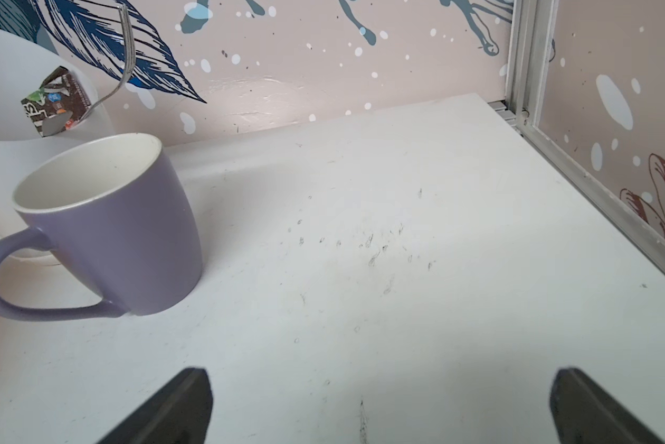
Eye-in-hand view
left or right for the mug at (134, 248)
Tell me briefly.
My answer: left.
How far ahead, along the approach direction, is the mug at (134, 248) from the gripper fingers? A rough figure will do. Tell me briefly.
12 cm.
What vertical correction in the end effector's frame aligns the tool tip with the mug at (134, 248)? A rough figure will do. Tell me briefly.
Go 5 cm down.
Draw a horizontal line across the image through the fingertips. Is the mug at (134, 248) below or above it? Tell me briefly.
The mug at (134, 248) appears above the fingertips in the image.
